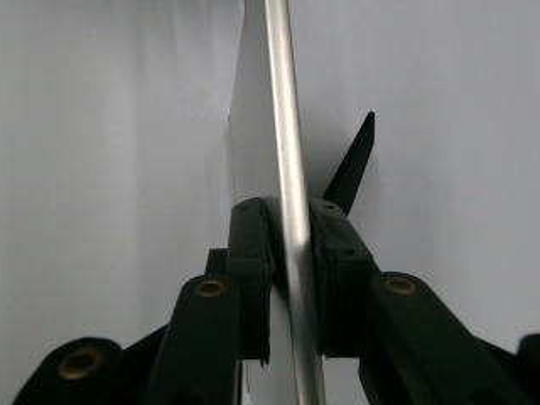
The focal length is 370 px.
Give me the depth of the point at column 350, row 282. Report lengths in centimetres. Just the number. 7.5
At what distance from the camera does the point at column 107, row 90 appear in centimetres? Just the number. 24.4
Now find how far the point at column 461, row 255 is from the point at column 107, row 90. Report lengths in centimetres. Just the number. 26.2
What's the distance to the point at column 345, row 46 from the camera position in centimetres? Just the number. 25.9
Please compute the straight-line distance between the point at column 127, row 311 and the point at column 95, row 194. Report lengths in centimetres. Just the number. 7.9
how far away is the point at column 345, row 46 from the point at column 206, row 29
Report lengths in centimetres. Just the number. 9.8
